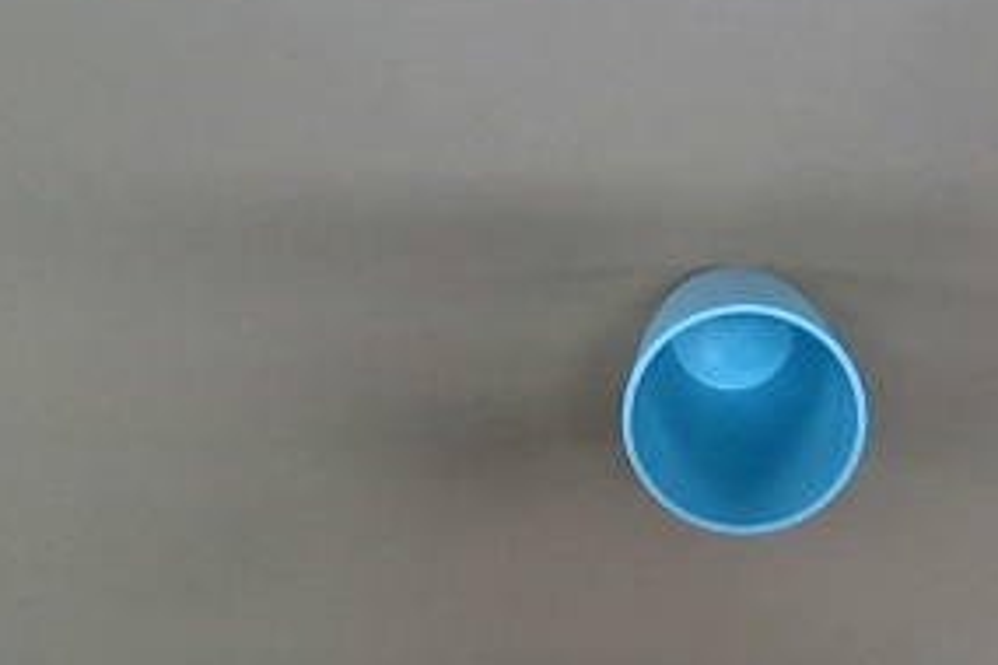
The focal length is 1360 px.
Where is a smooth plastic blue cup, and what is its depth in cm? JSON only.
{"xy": [747, 404], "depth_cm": 53.6}
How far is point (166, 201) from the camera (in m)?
0.518
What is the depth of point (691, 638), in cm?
57.0
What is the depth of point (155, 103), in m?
0.509
